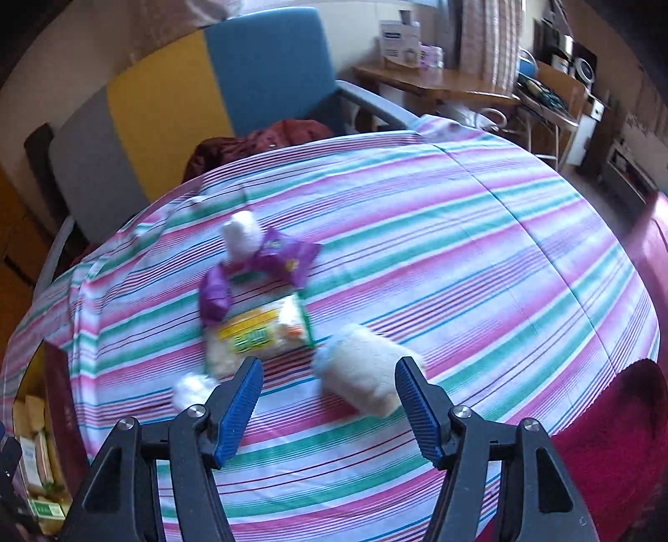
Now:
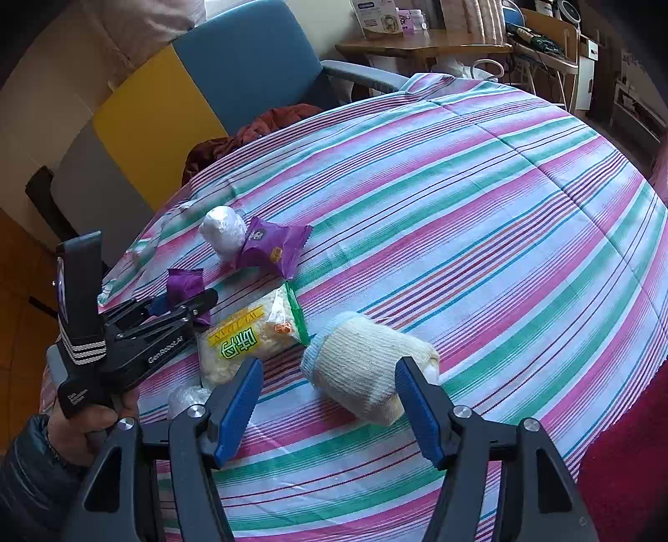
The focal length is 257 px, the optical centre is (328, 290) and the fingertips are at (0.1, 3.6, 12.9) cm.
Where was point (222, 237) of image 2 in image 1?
[244, 241]
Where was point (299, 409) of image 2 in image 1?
[301, 403]
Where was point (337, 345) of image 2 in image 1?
[349, 348]
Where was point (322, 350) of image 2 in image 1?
[335, 351]
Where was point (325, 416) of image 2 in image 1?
[326, 410]
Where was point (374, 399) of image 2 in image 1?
[377, 395]
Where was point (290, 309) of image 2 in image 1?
[301, 316]
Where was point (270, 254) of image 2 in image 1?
[285, 263]
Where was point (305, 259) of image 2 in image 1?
[313, 273]
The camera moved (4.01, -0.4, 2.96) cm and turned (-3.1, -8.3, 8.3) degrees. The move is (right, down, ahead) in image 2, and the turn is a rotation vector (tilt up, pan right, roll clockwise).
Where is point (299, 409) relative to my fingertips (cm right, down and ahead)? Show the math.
Match in image 1: (301, 403)
Lens distortion: small
Without the rotation = (301, 403) rotated by (3.1, 8.3, -8.3) degrees = (354, 387)
Parallax in x = 354 - 299 = 55 px
Pixels from centre = 354 - 328 = 26 px
Depth = (focal length · move right - pixels from centre · move ahead) / parallax = (257 · 4.01 - 26 · 2.96) / 55 = (1030.57 - 76.96) / 55 = 953.61 / 55 = 17.3 cm
Right of the camera ≈ -2.1 cm
Down from the camera ≈ 8.7 cm
From the fingertips = (right, down, depth) - fingertips = (-2.1, 8.7, 17.3) - (0.1, 3.6, 12.9) = (-2.2, 5.1, 4.4) cm
If I closed now, would that point be between the fingertips? no
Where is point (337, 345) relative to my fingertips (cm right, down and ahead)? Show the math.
Match in image 1: (349, 348)
Lens distortion: small
Without the rotation = (349, 348) rotated by (3.1, 8.3, -8.3) degrees = (394, 328)
Parallax in x = 394 - 337 = 57 px
Pixels from centre = 394 - 328 = 66 px
Depth = (focal length · move right - pixels from centre · move ahead) / parallax = (257 · 4.01 - 66 · 2.96) / 57 = (1030.57 - 195.36) / 57 = 835.21 / 57 = 14.7 cm
Right of the camera = (x - centre x) · depth / focal length = (337 - 328) · 14.7 / 257 = 0.5 cm
Down from the camera = (y - centre y) · depth / focal length = (345 - 290) · 14.7 / 257 = 3.1 cm
From the fingertips = (right, down, depth) - fingertips = (0.5, 3.1, 14.7) - (0.1, 3.6, 12.9) = (0.4, -0.5, 1.8) cm
If I closed now, would that point be between the fingertips? no
